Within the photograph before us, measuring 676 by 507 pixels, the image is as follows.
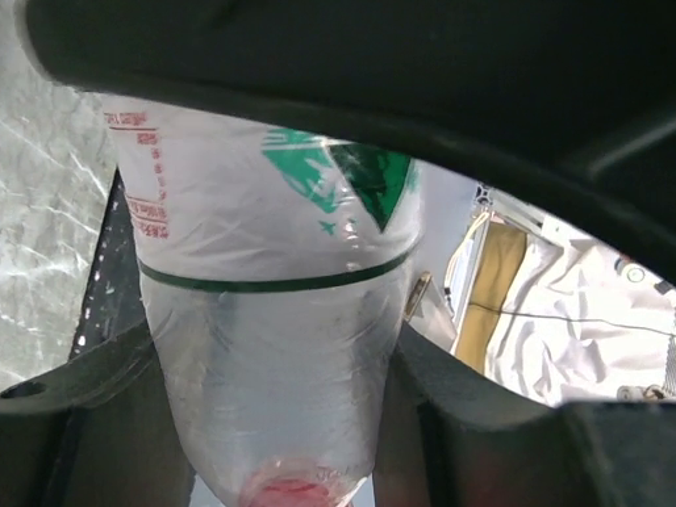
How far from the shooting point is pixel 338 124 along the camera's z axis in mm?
61

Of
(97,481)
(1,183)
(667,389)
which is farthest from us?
(667,389)

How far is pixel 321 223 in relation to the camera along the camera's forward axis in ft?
0.27

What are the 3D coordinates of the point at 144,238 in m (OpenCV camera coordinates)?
(-0.034, -0.003, 0.088)

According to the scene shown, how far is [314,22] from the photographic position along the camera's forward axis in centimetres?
6.1

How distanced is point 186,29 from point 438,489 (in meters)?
0.07

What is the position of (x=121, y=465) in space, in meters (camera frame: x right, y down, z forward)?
(-0.032, 0.031, 0.075)

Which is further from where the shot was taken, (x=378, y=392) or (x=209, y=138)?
(x=378, y=392)

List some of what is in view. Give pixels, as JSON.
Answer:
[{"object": "clear red-labelled bottle", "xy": [270, 260]}]

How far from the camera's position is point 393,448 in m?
0.09

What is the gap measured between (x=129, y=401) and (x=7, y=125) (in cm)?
21.4

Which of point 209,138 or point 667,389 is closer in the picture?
point 209,138

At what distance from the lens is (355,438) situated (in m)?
0.10

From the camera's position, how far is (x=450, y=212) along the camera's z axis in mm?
636

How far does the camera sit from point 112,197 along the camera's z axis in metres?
0.28

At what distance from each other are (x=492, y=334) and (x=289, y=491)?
0.95 meters

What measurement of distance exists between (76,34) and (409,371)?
75 mm

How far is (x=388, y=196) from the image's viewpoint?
0.272ft
